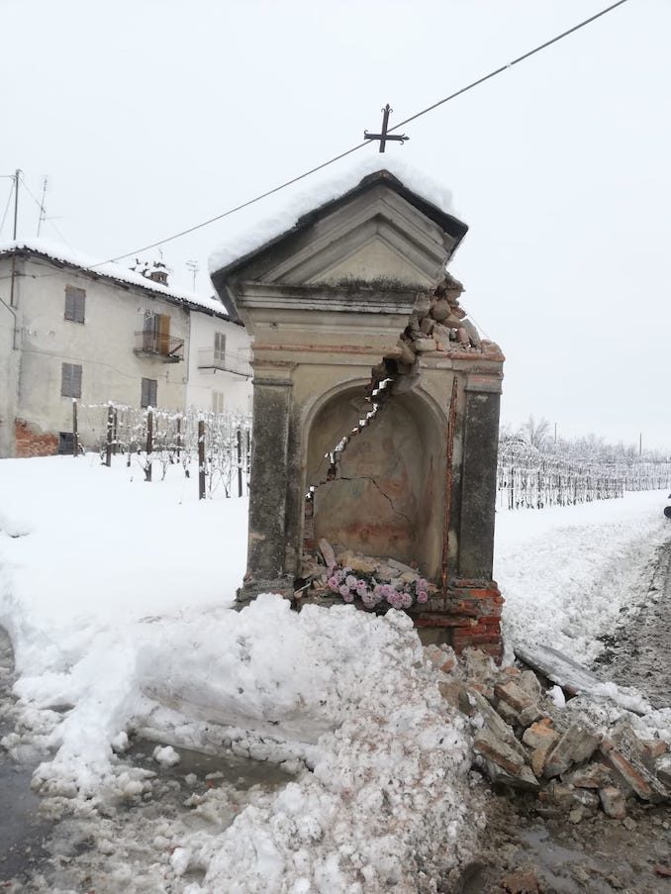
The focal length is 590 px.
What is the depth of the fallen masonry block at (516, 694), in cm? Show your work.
Opposite edges: (496, 684), (528, 707)
True size: about 29.3 cm
Size in the image = sqrt((528 - 496)^2 + (707 - 684)^2) = 39 px
Depth = focal length * true size / size in the image = 590 * 29.3 / 39 = 443.3 cm
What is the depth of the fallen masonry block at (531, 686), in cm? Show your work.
Opposite edges: (520, 672), (542, 698)
True size: about 27.9 cm
Size in the image = sqrt((542 - 520)^2 + (698 - 672)^2) = 34 px
Depth = focal length * true size / size in the image = 590 * 27.9 / 34 = 484.1 cm
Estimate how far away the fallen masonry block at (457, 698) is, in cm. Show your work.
Opposite edges: (440, 682), (469, 715)
True size: about 32.9 cm
Size in the image = sqrt((469 - 440)^2 + (715 - 682)^2) = 44 px
Depth = focal length * true size / size in the image = 590 * 32.9 / 44 = 441.2 cm
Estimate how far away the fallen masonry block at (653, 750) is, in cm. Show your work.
Opposite edges: (641, 752), (670, 751)
True size: about 20.3 cm
Size in the image = sqrt((670 - 641)^2 + (752 - 751)^2) = 29 px
Depth = focal length * true size / size in the image = 590 * 20.3 / 29 = 413.0 cm
